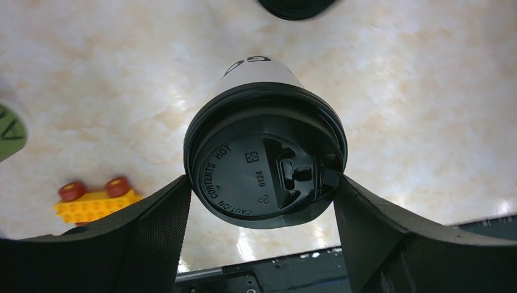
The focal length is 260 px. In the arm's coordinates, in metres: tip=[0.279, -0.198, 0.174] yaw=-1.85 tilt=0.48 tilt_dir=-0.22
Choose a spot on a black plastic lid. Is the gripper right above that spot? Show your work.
Black plastic lid: at (266, 141)
Going straight down, the gripper lands at: (262, 180)
Error right in the image ~ 0.002 m
Error up in the image ~ 0.030 m
Image right, in the arm's axes = (cos(yaw), sin(yaw)) = (cos(-1.85), sin(-1.85)) = (-0.276, -0.961)
Image up, in the arm's axes = (-sin(yaw), cos(yaw)) = (0.961, -0.276)
Move = error right * image right + error up * image up = 0.002 * (-0.276, -0.961) + 0.030 * (0.961, -0.276) = (0.028, -0.010) m
New position = tip + move = (0.279, -0.198) + (0.028, -0.010) = (0.307, -0.208) m
Length of the move = sqrt(0.028**2 + (-0.010)**2) = 0.030 m
Lined up (within 0.02 m)? 0.030 >= 0.02, so no
